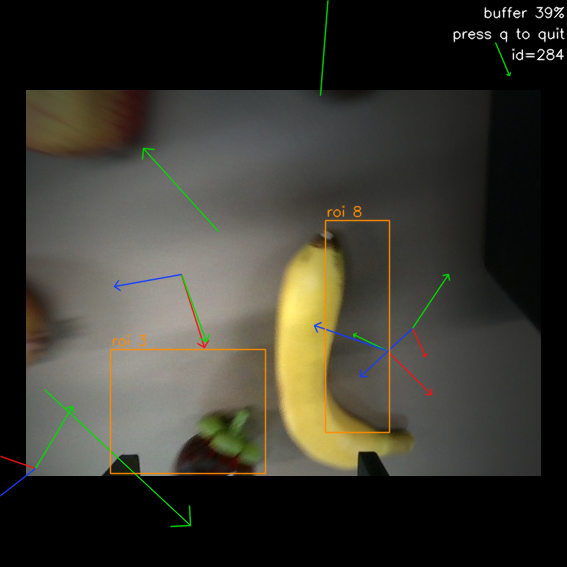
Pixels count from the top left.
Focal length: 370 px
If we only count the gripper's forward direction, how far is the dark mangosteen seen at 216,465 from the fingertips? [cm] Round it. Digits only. 10
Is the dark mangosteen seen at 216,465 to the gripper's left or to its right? left
